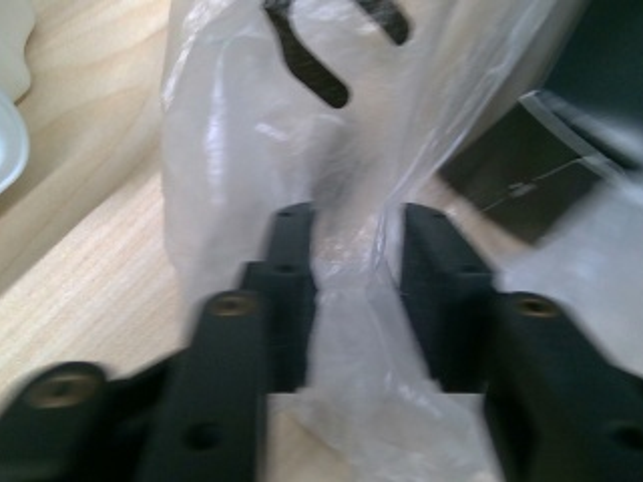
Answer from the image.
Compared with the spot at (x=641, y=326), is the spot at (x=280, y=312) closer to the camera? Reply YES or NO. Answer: YES
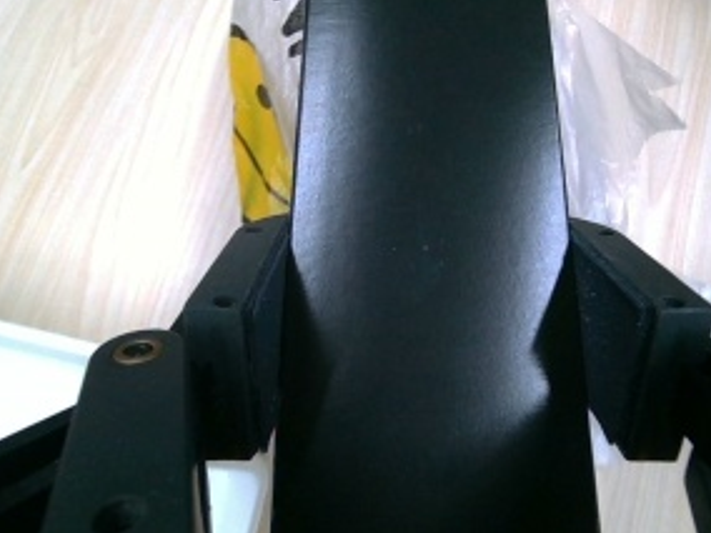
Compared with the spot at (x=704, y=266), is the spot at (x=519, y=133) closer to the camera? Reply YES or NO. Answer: YES
